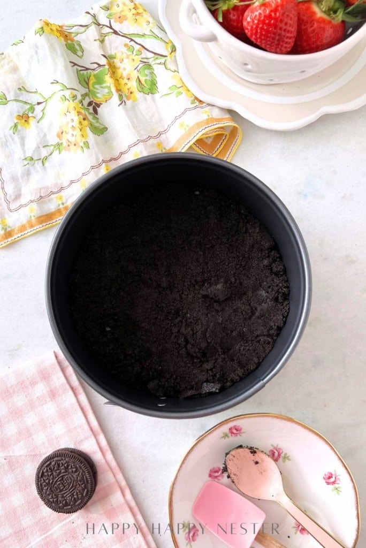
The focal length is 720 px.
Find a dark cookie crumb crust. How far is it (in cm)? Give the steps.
Location: (178, 291)
Endpoints: (71, 273), (288, 310)
Apparent size = √((288 − 71)² + (310 − 273)²) = 220 px
True size ≈ 16.0 cm
Distance from the camera = focal length × true size / apparent size = 720 × 16.0 / 220 = 52.4 cm
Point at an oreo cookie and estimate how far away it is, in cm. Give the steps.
Location: (66, 480)
Endpoints: (57, 511), (75, 449)
Apparent size = √((75 − 57)² + (511 − 449)²) = 65 px
True size ≈ 5.0 cm
Distance from the camera = focal length × true size / apparent size = 720 × 5.0 / 65 = 55.4 cm
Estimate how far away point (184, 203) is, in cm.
53.0
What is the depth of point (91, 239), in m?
0.525
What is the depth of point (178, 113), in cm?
55.5
